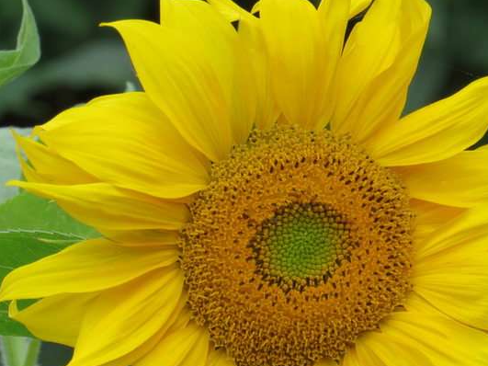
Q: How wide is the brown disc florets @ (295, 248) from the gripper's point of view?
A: 7.3 cm
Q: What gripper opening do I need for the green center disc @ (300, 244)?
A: 2.7 cm
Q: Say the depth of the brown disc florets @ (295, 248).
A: 62.0 cm
